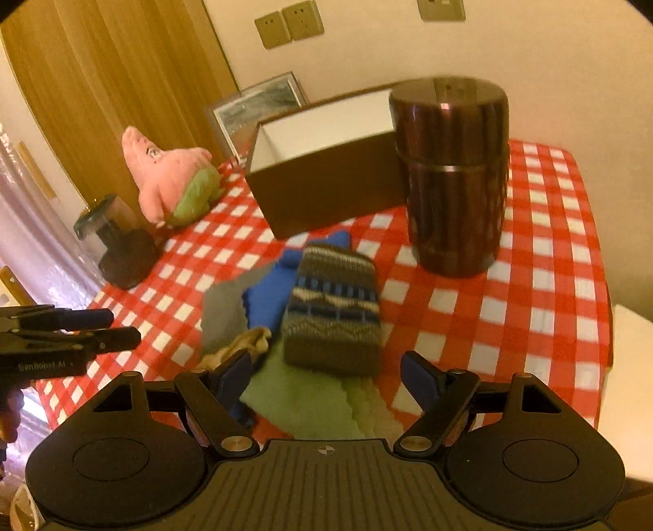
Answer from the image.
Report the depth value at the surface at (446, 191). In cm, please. approx. 24.1 centimeters
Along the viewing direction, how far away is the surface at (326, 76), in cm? approx. 58.5 centimeters
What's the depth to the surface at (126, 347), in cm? approx. 20.0 centimeters
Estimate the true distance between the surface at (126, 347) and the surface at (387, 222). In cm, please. approx. 34.5 centimeters
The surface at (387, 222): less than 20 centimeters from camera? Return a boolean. false
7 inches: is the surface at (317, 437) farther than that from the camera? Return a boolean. true
